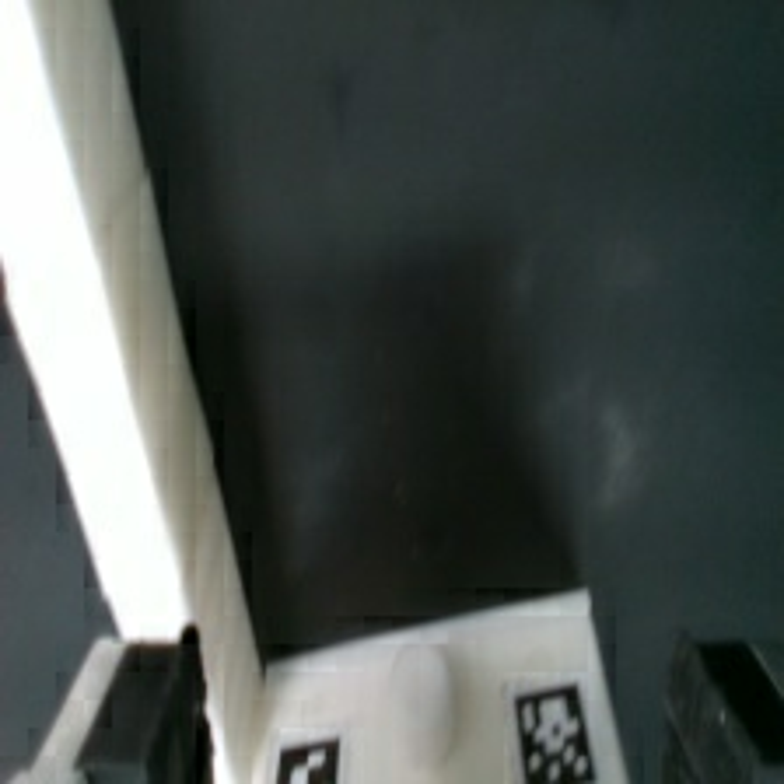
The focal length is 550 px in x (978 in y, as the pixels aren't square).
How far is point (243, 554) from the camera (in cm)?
18.0
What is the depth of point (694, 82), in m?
0.139
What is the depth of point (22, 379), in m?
0.158
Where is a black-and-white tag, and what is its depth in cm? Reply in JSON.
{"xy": [551, 729], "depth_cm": 16.5}
